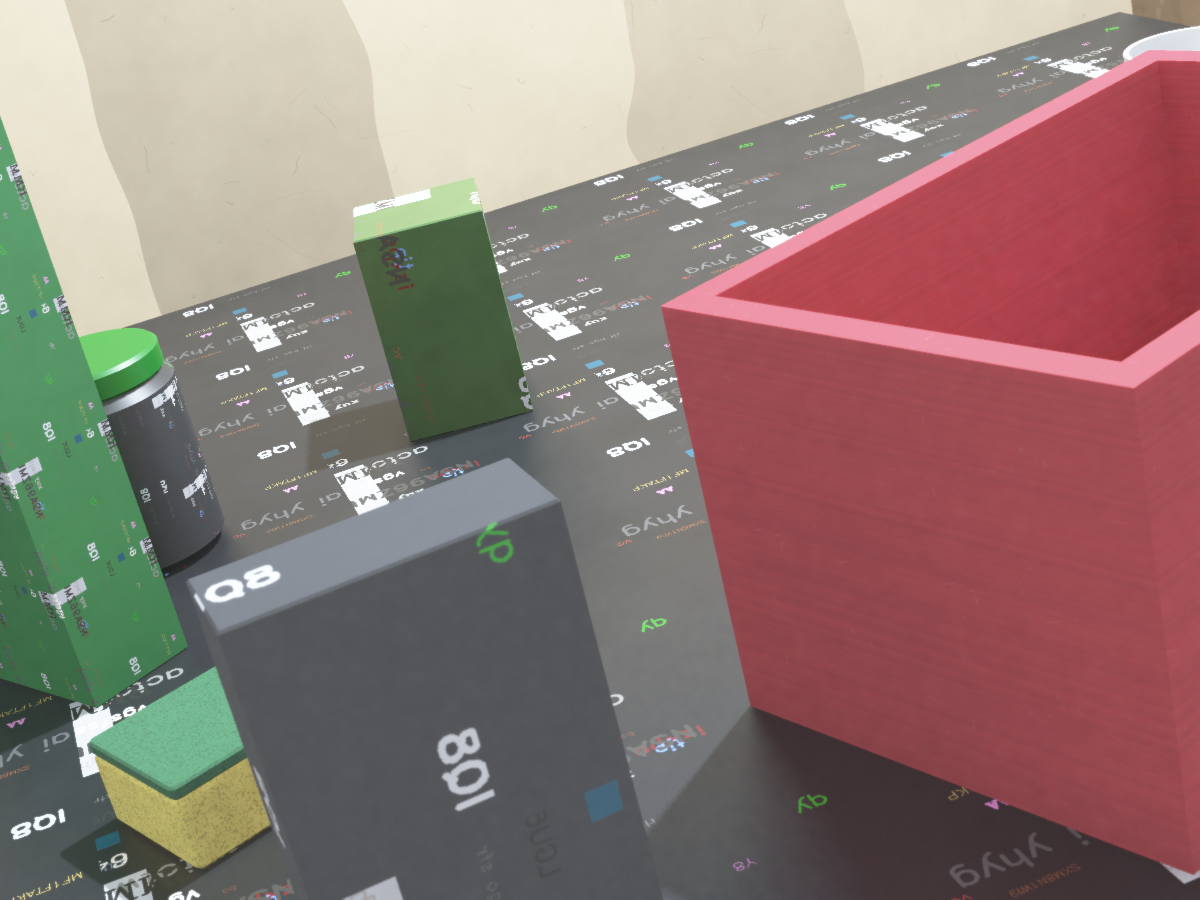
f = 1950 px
> distance camera the spot at pixel (987, 644)
A. 1151 mm
B. 644 mm
B
> Estimate the camera's range to the spot at pixel (1157, 514).
A. 947 mm
B. 569 mm
B
> Which is closest to the camera between the box at (440, 309) and the spot at pixel (447, 854)?
A. the box at (440, 309)
B. the spot at pixel (447, 854)
B
> Need depth of the spot at pixel (1125, 842) from the camera.
A. 1124 mm
B. 635 mm
B
> If I'm looking through this camera, how far away is the spot at pixel (1010, 280)?
A. 164 mm
B. 473 mm
C. 278 mm
D. 804 mm
D
> What depth would a depth sensor at the camera report for the spot at pixel (1131, 407)?
A. 554 mm
B. 1076 mm
C. 285 mm
D. 2091 mm
A
> Report the point-to-point distance between the box at (440, 309) and the spot at pixel (1157, 514).
A. 279 mm
B. 566 mm
B
